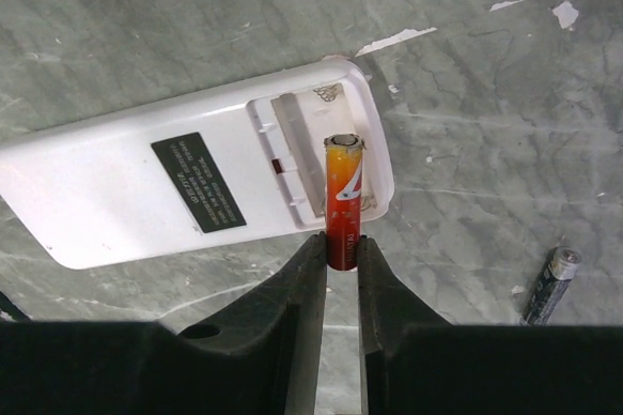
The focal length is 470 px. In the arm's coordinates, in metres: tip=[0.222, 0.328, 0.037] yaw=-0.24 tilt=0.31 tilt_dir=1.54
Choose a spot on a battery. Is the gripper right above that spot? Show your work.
Battery: pixel (342, 144)
Spot straight below the gripper: (348, 198)
Error right in the picture: about 0.002 m
Error up in the picture: about 0.039 m
Picture right, in the arm's axes = (cos(yaw), sin(yaw)) = (cos(-0.24), sin(-0.24)) = (0.971, -0.238)
Picture up, in the arm's axes = (-sin(yaw), cos(yaw)) = (0.238, 0.971)
Move = error right * picture right + error up * picture up = 0.002 * (0.971, -0.238) + 0.039 * (0.238, 0.971) = (0.011, 0.037) m
Goal = tip + move = (0.222, 0.328) + (0.011, 0.037) = (0.233, 0.365) m
Length of the move = sqrt(0.011^2 + 0.037^2) = 0.039 m
Lined up (within 0.02 m)? 0.039 >= 0.02, so no
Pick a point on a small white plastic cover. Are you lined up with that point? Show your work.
Small white plastic cover: pixel (81, 177)
Spot straight below the gripper: (348, 198)
Error right in the picture: about -0.087 m
Error up in the picture: about 0.018 m
Picture right, in the arm's axes = (cos(yaw), sin(yaw)) = (cos(-0.24), sin(-0.24)) = (0.971, -0.238)
Picture up, in the arm's axes = (-sin(yaw), cos(yaw)) = (0.238, 0.971)
Move = error right * picture right + error up * picture up = -0.087 * (0.971, -0.238) + 0.018 * (0.238, 0.971) = (-0.080, 0.038) m
Goal = tip + move = (0.222, 0.328) + (-0.080, 0.038) = (0.142, 0.366) m
Length of the move = sqrt((-0.080)^2 + 0.038^2) = 0.089 m
Lined up (within 0.02 m)? 0.089 >= 0.02, so no
